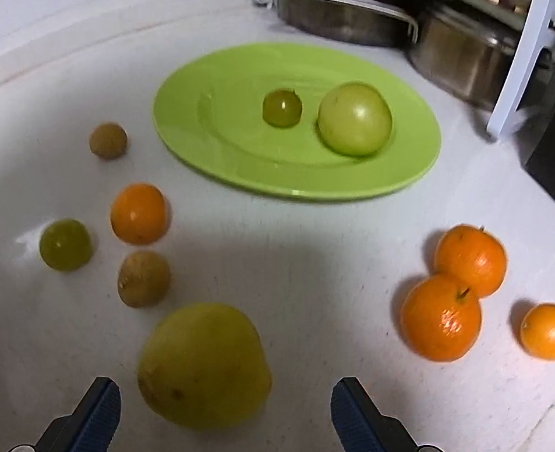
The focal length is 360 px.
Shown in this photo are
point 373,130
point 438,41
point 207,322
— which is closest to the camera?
point 207,322

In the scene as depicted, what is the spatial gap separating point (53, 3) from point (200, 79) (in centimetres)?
27.5

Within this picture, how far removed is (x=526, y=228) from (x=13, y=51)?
57.6 centimetres

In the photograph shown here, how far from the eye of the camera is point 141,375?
111 mm

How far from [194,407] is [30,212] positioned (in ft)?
0.617

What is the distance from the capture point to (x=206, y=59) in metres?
0.307

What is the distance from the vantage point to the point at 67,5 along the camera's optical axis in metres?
0.349

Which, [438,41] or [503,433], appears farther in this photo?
[438,41]

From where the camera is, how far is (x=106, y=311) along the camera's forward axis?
164mm

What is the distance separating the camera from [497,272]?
0.161 m

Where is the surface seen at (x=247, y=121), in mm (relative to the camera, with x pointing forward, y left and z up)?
(265, 21, 80)

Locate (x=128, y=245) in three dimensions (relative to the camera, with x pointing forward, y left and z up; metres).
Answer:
(0.190, 0.084, -0.010)

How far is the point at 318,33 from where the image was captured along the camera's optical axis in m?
0.410

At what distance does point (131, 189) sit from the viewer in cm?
18.3

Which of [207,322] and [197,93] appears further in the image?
[197,93]

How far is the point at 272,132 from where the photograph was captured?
0.843 ft

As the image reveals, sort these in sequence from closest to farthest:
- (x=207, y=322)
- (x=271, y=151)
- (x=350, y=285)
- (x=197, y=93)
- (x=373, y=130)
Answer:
(x=207, y=322) → (x=350, y=285) → (x=373, y=130) → (x=271, y=151) → (x=197, y=93)

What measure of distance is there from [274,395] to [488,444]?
11.5 centimetres

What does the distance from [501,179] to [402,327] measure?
0.629ft

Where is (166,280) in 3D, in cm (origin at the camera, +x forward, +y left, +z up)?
(16.1, 5.2, -2.5)

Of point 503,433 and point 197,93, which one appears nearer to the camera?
point 503,433

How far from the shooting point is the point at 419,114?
0.272m

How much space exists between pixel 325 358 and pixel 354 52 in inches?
14.38
